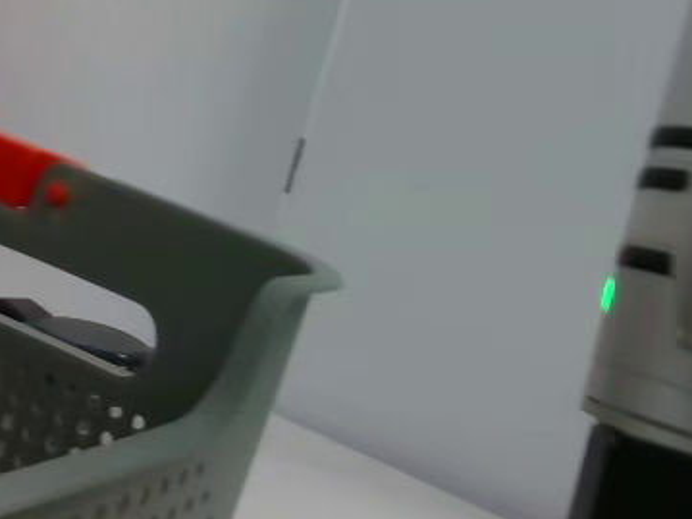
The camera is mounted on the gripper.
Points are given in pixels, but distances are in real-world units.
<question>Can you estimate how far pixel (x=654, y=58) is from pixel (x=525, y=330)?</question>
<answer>21.4 cm</answer>
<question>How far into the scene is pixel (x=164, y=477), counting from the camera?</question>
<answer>29.4 cm</answer>
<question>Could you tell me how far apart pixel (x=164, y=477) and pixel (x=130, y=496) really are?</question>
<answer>1.7 cm</answer>
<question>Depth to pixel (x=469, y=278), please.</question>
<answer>86.2 cm</answer>
